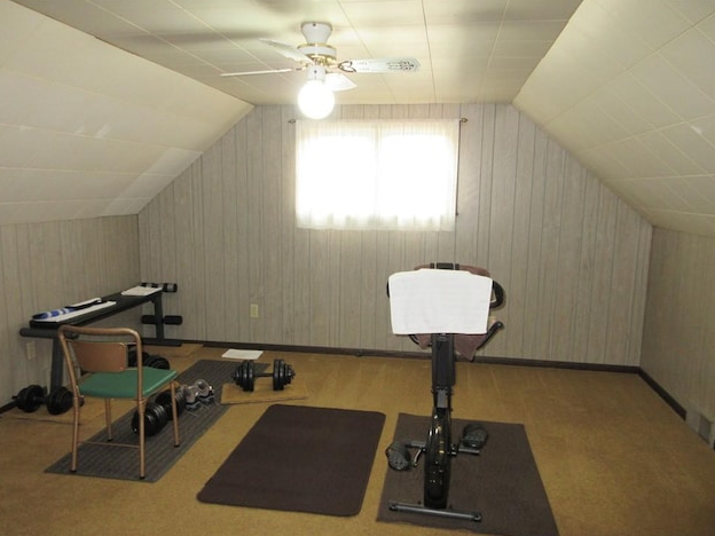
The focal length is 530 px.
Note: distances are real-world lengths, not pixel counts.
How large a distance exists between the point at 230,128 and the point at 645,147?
3.31 m

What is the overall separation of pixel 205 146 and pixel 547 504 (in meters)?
3.78

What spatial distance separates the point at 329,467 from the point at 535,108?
2.81m

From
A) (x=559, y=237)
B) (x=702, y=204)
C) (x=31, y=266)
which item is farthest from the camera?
(x=559, y=237)

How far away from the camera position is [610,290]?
4390mm

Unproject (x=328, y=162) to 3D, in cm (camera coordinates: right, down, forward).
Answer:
(-25, -90, 454)

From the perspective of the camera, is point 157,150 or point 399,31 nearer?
point 399,31

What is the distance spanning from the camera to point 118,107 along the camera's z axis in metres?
3.22

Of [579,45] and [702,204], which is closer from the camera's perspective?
[579,45]

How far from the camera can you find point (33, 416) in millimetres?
3434

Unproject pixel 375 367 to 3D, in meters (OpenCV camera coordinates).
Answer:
(0.15, 0.84, 4.51)

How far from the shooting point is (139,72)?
10.0 feet

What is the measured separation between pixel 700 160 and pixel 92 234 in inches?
164

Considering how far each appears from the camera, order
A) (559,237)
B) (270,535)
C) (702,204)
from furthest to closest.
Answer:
(559,237), (702,204), (270,535)

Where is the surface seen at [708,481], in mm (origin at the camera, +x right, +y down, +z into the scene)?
(1834, 1116, 2785)

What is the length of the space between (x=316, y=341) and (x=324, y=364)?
36 centimetres

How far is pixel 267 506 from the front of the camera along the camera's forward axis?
99.8 inches

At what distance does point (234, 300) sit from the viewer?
4.95 meters

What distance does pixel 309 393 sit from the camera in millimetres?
3913

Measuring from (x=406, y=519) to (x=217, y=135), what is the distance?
11.5 feet

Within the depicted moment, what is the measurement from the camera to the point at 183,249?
4.95m

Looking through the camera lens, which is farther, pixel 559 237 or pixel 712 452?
pixel 559 237

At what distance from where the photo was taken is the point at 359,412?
11.8 ft
